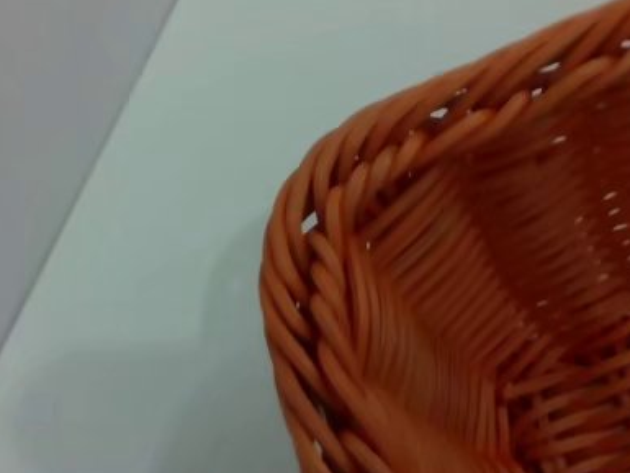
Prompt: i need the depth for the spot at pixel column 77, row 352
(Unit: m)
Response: Around 0.280 m.

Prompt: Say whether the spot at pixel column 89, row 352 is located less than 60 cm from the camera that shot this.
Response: Yes.

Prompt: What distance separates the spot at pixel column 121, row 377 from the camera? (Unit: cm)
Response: Around 27.6 cm.

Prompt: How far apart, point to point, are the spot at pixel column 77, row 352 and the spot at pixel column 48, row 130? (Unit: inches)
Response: Roughly 2.5 in.

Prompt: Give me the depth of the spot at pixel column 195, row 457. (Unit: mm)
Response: Somewhere near 264 mm.

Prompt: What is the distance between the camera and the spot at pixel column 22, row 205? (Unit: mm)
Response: About 276 mm from the camera.

